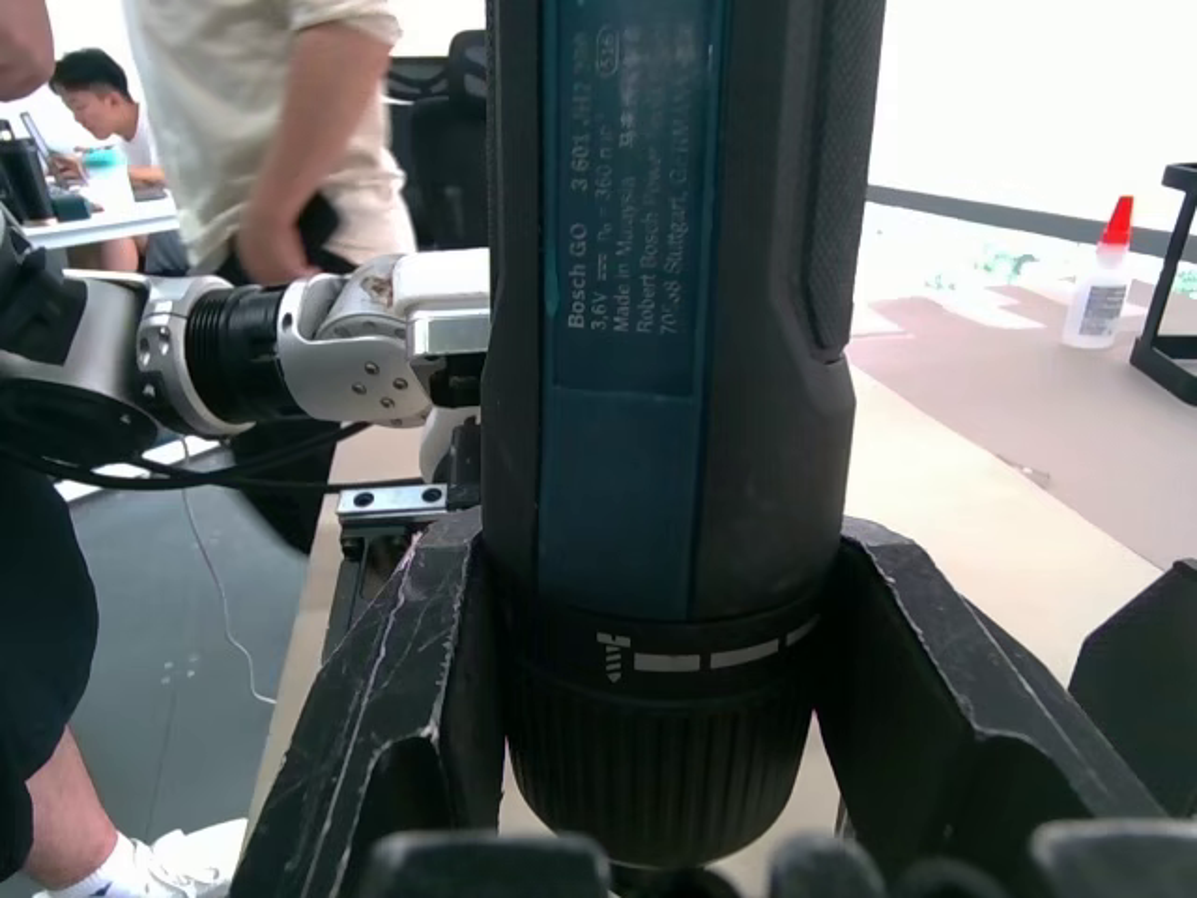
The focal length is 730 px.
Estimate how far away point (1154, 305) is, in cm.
51.5
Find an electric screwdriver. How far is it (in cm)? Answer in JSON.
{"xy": [683, 167], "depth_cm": 6.0}
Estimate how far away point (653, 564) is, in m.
0.07
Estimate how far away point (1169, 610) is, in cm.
11.5
